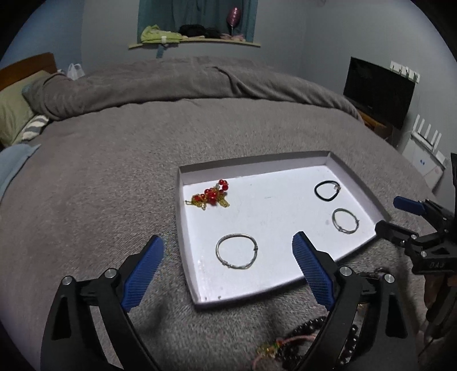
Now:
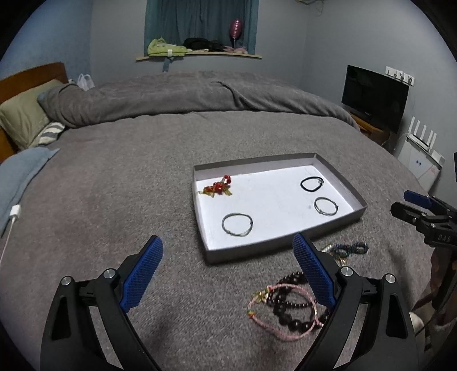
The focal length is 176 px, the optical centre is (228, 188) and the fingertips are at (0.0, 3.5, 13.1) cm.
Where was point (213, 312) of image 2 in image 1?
out of view
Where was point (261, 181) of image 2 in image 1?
[266, 186]
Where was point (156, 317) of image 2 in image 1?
out of view
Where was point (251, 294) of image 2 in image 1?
[256, 348]
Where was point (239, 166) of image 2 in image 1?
[237, 167]
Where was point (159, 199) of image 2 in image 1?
[136, 211]
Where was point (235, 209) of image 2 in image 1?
[234, 227]
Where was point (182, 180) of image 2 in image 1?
[165, 184]
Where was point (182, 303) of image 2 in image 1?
[167, 361]
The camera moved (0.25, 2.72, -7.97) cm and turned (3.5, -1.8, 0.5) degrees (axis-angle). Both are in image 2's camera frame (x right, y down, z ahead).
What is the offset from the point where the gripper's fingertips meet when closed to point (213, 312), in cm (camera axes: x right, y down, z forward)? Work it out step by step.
Match in image 1: out of view, so can't triangulate
Depth ≈ 15.6 cm
Right of the camera ≈ -1.6 cm
Down from the camera ≈ 13.5 cm
From the fingertips = (right, down, depth) − fingertips = (-1.6, 13.5, 15.6) − (0.0, 3.5, 13.1) = (-1.6, 10.0, 2.5) cm
Would closing now pinch that exact spot? no
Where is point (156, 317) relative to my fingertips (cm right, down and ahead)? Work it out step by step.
Match in image 1: out of view, so can't triangulate
Depth ≈ 14.3 cm
Right of the camera ≈ -7.9 cm
Down from the camera ≈ 14.2 cm
From the fingertips = (right, down, depth) − fingertips = (-7.9, 14.2, 14.3) − (0.0, 3.5, 13.1) = (-7.9, 10.7, 1.2) cm
Would closing now pinch that exact spot? no
